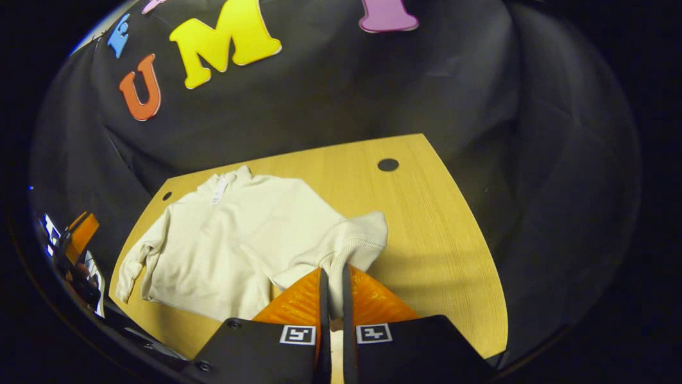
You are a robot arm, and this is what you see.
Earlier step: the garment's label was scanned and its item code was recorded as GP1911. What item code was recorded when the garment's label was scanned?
The recorded item code was GP1911.
depth of the wooden worktop seen at (x=436, y=228)
about 0.360 metres
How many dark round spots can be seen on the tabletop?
There are two dark round spots on the tabletop.
Which is nearest the camera out of pixel (x=327, y=36) and pixel (x=190, y=307)?
pixel (x=190, y=307)
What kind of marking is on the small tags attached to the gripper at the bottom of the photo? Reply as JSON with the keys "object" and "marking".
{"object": "gripper tags", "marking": "black and white square pattern"}
Which object, pixel (x=308, y=286) or pixel (x=312, y=237), has more distance to the camera?
pixel (x=312, y=237)
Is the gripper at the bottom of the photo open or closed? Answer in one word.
Closed
Distance from the wooden worktop seen at (x=436, y=228) to pixel (x=308, y=286)?
about 0.322 metres
